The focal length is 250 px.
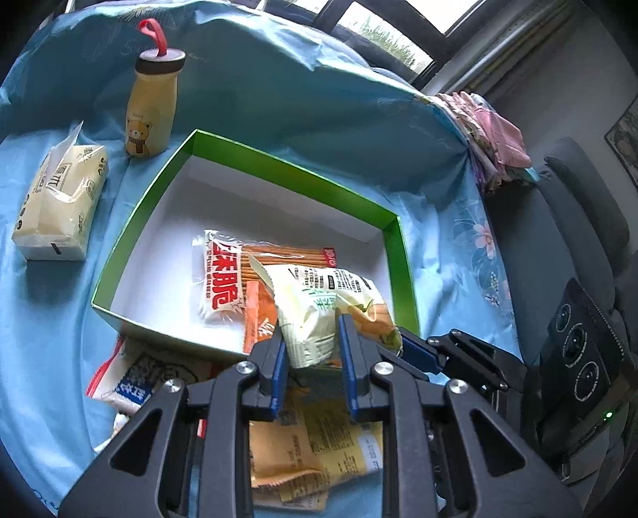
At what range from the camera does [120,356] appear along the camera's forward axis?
128 millimetres

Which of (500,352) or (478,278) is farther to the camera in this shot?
(478,278)

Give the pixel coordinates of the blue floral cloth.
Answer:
[48, 303]

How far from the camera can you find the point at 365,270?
32.5 cm

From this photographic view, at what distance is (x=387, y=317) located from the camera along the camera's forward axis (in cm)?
12.9

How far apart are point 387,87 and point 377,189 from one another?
21.7 centimetres

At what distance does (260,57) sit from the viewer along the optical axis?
0.906 ft

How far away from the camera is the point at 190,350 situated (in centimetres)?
14.2

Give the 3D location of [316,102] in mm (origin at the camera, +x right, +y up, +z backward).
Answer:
(-7, 273, -357)

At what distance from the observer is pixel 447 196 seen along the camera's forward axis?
0.579m

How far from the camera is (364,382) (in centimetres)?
7.3

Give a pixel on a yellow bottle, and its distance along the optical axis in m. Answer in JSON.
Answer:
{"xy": [150, 114], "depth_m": 0.194}

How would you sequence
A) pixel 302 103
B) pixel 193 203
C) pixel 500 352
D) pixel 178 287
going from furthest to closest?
1. pixel 302 103
2. pixel 193 203
3. pixel 178 287
4. pixel 500 352

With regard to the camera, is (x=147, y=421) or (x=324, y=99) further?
(x=324, y=99)

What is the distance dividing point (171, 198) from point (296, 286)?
193 millimetres

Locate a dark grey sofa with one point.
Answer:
(574, 223)

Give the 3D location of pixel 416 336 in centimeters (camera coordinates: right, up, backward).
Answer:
(5.7, -4.6, -13.3)

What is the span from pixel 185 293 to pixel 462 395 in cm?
21.7

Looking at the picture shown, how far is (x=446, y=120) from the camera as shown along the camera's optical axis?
488mm

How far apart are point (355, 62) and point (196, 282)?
494 millimetres
